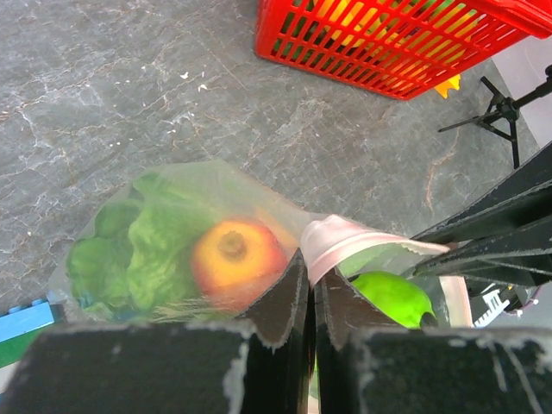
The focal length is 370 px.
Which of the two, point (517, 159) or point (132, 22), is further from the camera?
point (517, 159)

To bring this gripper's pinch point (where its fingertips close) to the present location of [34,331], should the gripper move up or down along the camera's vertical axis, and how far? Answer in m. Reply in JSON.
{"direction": "down", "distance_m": 0.085}

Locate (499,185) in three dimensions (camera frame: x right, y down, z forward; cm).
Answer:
(12.1, -1.1, 18.9)

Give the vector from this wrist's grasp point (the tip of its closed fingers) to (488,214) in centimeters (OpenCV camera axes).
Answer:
(10.2, -1.5, 4.4)

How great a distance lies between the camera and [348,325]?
2.99 inches

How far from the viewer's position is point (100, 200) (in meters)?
0.402

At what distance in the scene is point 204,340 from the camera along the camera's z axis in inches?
1.34

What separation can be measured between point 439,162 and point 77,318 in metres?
0.527

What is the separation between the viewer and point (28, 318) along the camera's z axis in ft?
1.090

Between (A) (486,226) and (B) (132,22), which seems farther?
(B) (132,22)

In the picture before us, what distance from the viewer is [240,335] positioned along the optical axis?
0.116ft

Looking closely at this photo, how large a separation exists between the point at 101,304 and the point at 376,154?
39.3cm

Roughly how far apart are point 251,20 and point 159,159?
244 mm

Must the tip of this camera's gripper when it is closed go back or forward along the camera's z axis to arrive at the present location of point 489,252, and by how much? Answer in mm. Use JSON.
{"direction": "forward", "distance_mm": 35}

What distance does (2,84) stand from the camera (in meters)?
0.401

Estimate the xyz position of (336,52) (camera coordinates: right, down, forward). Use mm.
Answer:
(78, -198, 469)

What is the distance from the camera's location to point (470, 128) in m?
0.625

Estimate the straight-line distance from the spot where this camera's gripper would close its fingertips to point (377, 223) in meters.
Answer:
0.381

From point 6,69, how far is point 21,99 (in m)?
0.034

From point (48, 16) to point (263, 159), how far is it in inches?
10.89

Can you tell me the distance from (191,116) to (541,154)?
375mm

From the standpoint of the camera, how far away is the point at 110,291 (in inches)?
14.80

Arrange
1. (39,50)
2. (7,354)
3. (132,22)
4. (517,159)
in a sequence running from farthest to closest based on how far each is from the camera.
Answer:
(517,159)
(132,22)
(39,50)
(7,354)

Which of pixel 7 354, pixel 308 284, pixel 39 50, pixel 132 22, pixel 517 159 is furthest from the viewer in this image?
pixel 517 159

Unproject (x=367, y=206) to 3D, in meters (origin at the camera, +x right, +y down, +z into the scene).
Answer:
(0.129, -0.001, 0.510)

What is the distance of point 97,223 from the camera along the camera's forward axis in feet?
1.290

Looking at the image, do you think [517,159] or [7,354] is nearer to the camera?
[7,354]
